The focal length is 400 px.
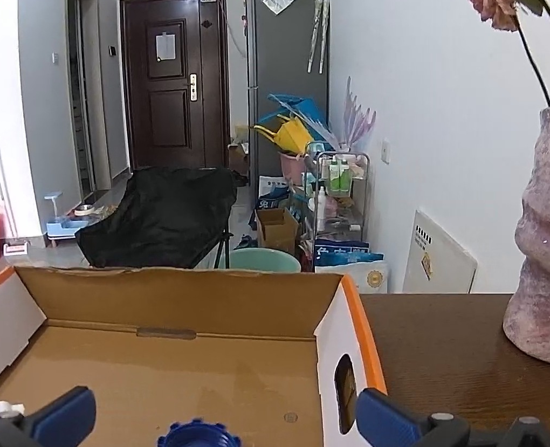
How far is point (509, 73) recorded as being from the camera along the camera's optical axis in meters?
0.760

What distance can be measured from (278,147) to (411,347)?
2.403 metres

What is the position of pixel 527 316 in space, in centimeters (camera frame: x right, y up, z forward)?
(25.8, -7.9, 34.0)

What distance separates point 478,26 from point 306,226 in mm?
1327

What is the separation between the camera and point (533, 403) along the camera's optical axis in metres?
0.275

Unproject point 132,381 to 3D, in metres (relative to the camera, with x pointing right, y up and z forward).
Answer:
(-0.115, -0.126, 0.292)

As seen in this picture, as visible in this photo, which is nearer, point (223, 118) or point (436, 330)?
point (436, 330)

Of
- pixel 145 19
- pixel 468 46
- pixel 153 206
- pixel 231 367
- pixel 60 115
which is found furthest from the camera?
pixel 145 19

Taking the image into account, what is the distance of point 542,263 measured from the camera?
31.3 centimetres

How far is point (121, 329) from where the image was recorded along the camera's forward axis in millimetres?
353

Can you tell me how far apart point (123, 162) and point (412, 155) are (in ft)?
11.781

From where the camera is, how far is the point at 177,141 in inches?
172.70

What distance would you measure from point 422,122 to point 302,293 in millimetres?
1125

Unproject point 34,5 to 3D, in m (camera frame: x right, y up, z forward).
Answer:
(-1.544, 1.597, 2.100)

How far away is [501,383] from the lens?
0.986ft

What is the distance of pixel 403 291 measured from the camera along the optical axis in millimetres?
1380

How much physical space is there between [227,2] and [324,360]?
4.420m

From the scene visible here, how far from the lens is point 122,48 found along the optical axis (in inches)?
156.08

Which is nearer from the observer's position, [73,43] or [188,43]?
[73,43]

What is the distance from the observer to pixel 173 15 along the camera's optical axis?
153.46 inches

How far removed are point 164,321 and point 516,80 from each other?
0.860 meters

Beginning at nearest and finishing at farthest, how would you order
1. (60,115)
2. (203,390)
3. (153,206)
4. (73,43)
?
(203,390) < (153,206) < (60,115) < (73,43)
